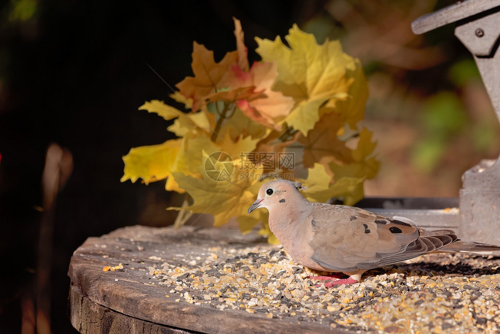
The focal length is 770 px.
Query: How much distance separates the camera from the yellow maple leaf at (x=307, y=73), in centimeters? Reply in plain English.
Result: The yellow maple leaf at (x=307, y=73) sits 87.6 centimeters from the camera.
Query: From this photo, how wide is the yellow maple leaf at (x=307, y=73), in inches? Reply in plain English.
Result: Measured across, the yellow maple leaf at (x=307, y=73) comes to 4.0 inches.
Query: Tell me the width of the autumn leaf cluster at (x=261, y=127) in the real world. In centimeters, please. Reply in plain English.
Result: For the autumn leaf cluster at (x=261, y=127), the width is 28.0 centimeters.
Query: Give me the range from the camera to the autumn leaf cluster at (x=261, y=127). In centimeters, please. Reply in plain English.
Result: The autumn leaf cluster at (x=261, y=127) is at a depth of 86.8 centimeters.
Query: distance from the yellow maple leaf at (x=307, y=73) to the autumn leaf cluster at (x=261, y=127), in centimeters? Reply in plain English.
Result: Between the yellow maple leaf at (x=307, y=73) and the autumn leaf cluster at (x=261, y=127), the distance is 8.2 centimeters.
